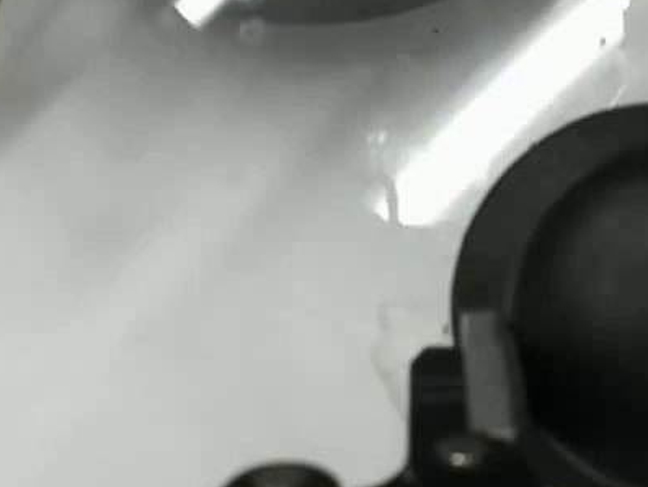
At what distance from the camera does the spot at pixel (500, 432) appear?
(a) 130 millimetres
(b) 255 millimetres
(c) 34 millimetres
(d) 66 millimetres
a

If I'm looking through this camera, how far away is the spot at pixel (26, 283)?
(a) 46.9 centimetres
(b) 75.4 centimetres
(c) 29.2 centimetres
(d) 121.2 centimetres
a

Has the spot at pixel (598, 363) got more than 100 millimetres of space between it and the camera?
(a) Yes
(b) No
a

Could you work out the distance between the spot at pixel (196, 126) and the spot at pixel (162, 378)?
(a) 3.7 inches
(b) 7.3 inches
a

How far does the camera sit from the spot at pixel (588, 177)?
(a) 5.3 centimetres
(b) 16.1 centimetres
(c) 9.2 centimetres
b

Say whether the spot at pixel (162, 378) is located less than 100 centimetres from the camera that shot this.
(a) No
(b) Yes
b

